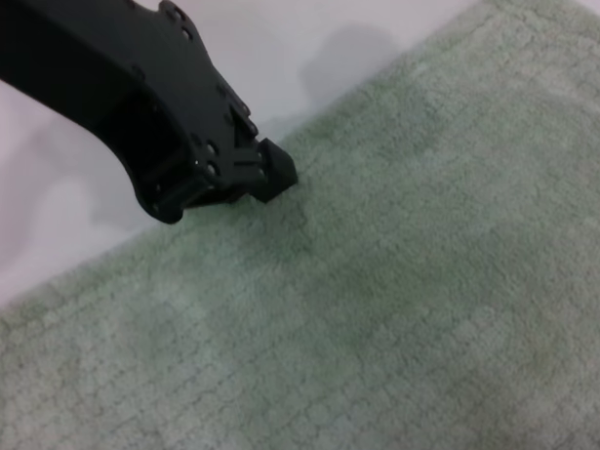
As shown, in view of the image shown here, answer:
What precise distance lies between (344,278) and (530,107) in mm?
121

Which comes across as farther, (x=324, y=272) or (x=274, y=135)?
(x=274, y=135)

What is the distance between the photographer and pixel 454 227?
24.5 centimetres

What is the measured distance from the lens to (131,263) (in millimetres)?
251

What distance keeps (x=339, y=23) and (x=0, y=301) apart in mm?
211

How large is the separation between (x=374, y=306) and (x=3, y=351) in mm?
145

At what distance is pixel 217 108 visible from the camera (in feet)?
0.636

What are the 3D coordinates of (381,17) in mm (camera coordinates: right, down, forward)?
(43, -110, 314)

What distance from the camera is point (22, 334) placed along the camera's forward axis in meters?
0.236

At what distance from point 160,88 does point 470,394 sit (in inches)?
5.77

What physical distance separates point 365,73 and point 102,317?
16.7 centimetres

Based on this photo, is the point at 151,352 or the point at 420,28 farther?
the point at 420,28

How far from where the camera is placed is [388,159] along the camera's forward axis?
267mm

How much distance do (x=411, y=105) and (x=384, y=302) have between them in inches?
4.01

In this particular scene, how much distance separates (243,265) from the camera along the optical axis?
24.4cm

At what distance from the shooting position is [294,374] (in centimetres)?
22.0

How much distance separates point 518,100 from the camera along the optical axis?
0.905 ft

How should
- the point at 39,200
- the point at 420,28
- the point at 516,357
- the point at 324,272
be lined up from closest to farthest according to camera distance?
the point at 516,357
the point at 324,272
the point at 39,200
the point at 420,28

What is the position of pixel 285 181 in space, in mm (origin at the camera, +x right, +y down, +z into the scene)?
(-6, -18, 246)

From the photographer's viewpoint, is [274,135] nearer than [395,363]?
No

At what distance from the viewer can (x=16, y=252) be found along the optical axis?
261 mm

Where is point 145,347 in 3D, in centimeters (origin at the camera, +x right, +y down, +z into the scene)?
(-6.0, 4.7, 23.1)

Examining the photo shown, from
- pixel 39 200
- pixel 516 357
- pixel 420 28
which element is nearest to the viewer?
pixel 516 357
